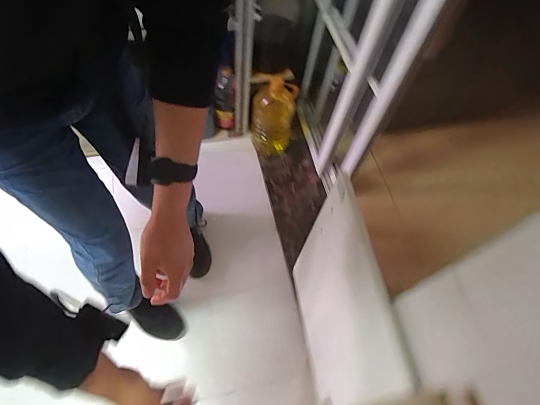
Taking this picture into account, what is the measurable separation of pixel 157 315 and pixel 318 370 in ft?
1.715

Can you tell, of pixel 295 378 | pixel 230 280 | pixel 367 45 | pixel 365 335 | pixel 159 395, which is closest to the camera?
pixel 159 395

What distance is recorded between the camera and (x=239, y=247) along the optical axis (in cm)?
136.0

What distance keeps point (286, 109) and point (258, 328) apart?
78.7 centimetres

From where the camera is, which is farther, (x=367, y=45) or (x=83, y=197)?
(x=367, y=45)

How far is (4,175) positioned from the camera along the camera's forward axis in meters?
0.561

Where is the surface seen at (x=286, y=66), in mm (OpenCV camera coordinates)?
(60, -507, 1313)

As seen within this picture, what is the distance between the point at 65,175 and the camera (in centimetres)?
63.1

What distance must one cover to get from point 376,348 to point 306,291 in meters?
0.427

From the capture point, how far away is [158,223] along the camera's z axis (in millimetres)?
465

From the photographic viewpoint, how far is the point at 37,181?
592mm

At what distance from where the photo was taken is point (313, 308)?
97.0 cm

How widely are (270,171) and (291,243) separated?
1.045ft

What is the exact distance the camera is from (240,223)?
1.394 meters

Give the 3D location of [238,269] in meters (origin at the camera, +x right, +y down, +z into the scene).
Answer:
(-0.119, 0.251, 1.331)

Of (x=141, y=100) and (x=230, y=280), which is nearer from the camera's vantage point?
(x=141, y=100)

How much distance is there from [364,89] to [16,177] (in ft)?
2.999

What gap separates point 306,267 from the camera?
979 millimetres

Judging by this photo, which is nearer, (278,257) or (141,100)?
(141,100)

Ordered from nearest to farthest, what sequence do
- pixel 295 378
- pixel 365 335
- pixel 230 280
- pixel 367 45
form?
pixel 365 335
pixel 367 45
pixel 295 378
pixel 230 280

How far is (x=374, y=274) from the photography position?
0.576m

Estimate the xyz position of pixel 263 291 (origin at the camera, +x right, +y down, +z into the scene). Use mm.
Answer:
(-25, 319, 1288)

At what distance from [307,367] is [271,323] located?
181mm
